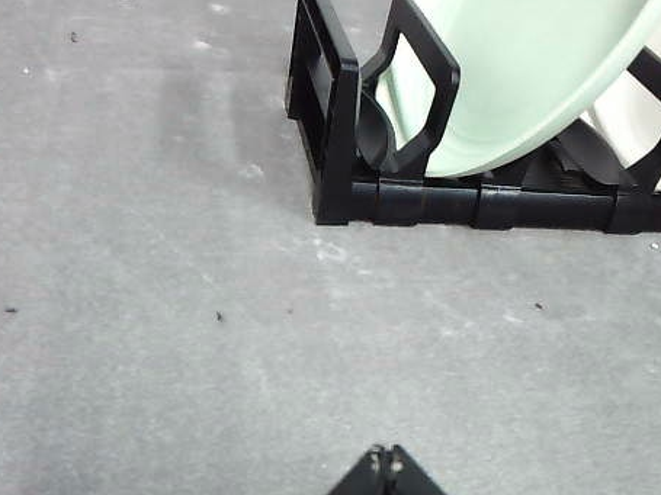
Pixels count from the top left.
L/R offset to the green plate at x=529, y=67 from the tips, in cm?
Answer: right 7 cm
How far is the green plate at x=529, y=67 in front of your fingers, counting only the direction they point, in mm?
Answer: 228 mm
